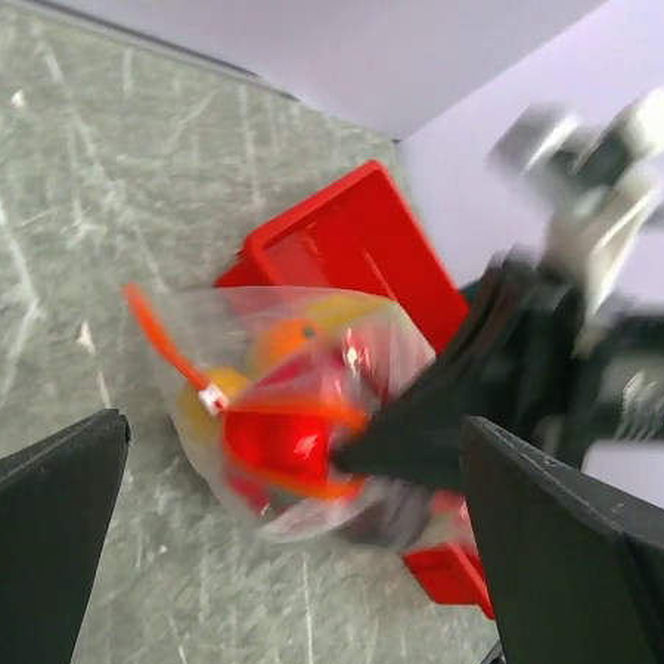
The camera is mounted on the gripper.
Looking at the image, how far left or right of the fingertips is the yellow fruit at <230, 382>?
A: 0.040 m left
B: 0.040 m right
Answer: A
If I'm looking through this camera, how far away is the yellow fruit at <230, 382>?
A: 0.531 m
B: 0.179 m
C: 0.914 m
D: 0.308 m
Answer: D
